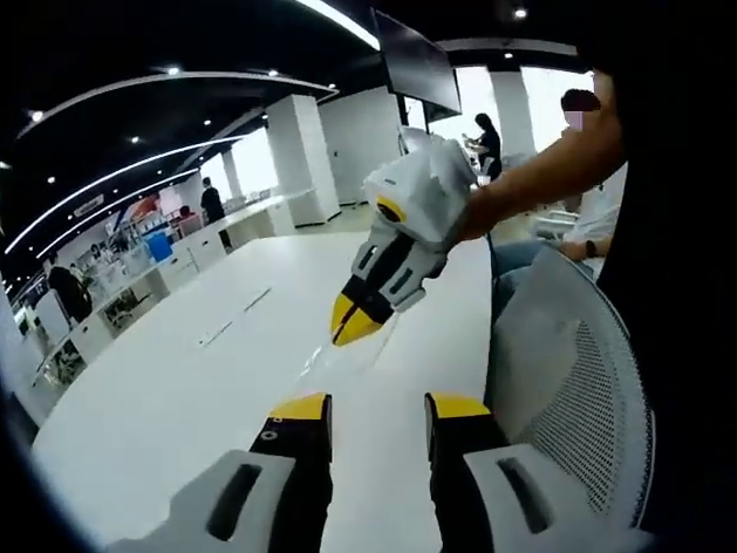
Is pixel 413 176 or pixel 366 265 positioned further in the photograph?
pixel 366 265

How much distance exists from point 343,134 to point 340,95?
907 mm

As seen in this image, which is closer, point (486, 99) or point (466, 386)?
point (466, 386)

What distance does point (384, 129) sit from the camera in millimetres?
4146

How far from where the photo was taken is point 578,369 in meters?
0.164

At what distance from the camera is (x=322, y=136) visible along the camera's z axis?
4.098m

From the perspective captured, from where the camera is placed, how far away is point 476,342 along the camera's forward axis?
0.364 metres

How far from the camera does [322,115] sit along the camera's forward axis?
4427 mm

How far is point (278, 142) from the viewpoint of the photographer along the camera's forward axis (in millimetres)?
3872

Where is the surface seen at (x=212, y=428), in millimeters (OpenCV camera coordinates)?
(-251, 240, 282)

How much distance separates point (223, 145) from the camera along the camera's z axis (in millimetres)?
4646

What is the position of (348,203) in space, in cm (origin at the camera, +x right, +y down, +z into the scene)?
(-42.7, -155.3, 510.4)

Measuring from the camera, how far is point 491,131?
2.328 metres

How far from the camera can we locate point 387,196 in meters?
0.173

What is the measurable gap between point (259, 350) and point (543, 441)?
483 millimetres

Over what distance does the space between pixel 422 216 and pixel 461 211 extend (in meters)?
0.036

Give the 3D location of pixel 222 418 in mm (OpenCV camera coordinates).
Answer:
(-238, 228, 300)

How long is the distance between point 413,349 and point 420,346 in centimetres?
1.4

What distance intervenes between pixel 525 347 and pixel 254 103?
5306mm

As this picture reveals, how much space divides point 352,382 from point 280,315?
0.917 ft

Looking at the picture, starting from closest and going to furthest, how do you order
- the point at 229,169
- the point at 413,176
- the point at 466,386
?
the point at 413,176 < the point at 466,386 < the point at 229,169

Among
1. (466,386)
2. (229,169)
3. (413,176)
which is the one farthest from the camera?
(229,169)

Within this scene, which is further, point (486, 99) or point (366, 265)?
point (486, 99)
